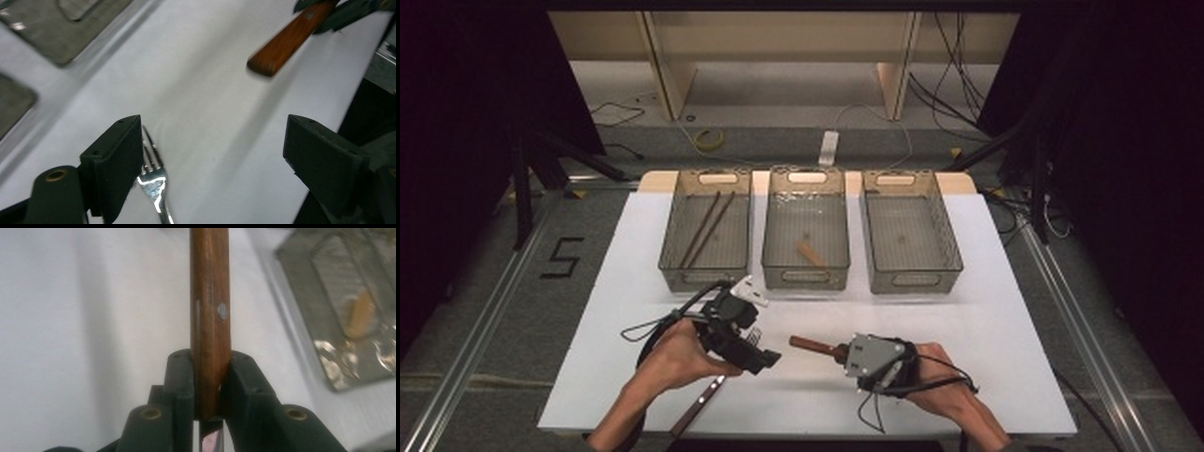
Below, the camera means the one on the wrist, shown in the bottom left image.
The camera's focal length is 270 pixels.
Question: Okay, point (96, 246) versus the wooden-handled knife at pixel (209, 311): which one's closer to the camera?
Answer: Comparing point (96, 246) with the wooden-handled knife at pixel (209, 311), the nearer to the camera is the wooden-handled knife at pixel (209, 311).

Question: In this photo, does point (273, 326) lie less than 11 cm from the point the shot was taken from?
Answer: No.

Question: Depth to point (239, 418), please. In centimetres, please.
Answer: The range from the camera to point (239, 418) is 7.9 cm.

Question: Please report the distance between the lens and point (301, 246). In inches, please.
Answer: From the viewpoint of this photo, point (301, 246) is 9.5 in away.

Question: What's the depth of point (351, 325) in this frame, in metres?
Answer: From where the picture was taken, point (351, 325) is about 0.206 m away.

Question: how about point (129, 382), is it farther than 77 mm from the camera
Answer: Yes.

